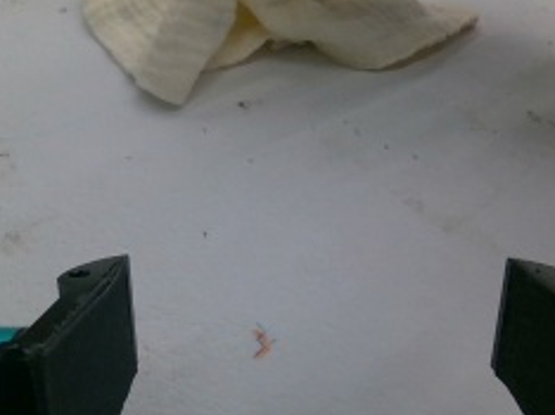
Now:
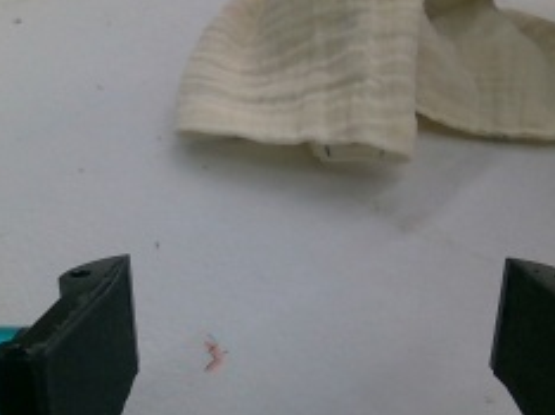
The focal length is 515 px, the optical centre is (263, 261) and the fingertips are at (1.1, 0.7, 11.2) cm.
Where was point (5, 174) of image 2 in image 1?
[55, 158]
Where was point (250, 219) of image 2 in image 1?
[295, 213]
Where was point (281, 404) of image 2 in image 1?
[327, 393]
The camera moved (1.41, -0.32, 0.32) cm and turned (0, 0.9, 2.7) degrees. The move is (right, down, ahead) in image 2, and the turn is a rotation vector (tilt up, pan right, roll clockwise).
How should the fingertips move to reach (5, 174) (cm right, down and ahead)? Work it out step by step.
Same point in image 1: (55, 158)
Lens distortion: small
Corrected for the turn = (55, 158) rotated by (0, -0.9, -2.7) degrees = (41, 167)
Disparity in x = 41 - 5 = 36 px
Pixels from centre = 41 - 263 = -222 px
Depth = (focal length * move right - pixels from centre * move ahead) / disparity = (515 * 1.41 - (-222) * 0.32) / 36 = (726.15 - (-71.04)) / 36 = 797.19 / 36 = 22.1 cm
Right of the camera = (x - centre x) * depth / focal length = (5 - 263) * 22.1 / 515 = -11.1 cm
Down from the camera = (y - centre y) * depth / focal length = (174 - 261) * 22.1 / 515 = -3.7 cm
From the fingertips = (right, down, depth) - fingertips = (-11.1, -3.7, 22.1) - (1.1, 0.7, 11.2) = (-12.2, -4.4, 10.9) cm
Would the fingertips close on that exact spot? no
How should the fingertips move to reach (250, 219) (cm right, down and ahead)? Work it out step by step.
Same point in image 1: (295, 213)
Lens distortion: small
Corrected for the turn = (295, 213) rotated by (0, -0.9, -2.7) degrees = (285, 212)
Disparity in x = 285 - 250 = 35 px
Pixels from centre = 285 - 263 = 22 px
Depth = (focal length * move right - pixels from centre * move ahead) / disparity = (515 * 1.41 - 22 * 0.32) / 35 = (726.15 - 7.04) / 35 = 719.11 / 35 = 20.5 cm
Right of the camera = (x - centre x) * depth / focal length = (250 - 263) * 20.5 / 515 = -0.5 cm
Down from the camera = (y - centre y) * depth / focal length = (219 - 261) * 20.5 / 515 = -1.7 cm
From the fingertips = (right, down, depth) - fingertips = (-0.5, -1.7, 20.5) - (1.1, 0.7, 11.2) = (-1.6, -2.4, 9.3) cm
Would the fingertips close on that exact spot? no
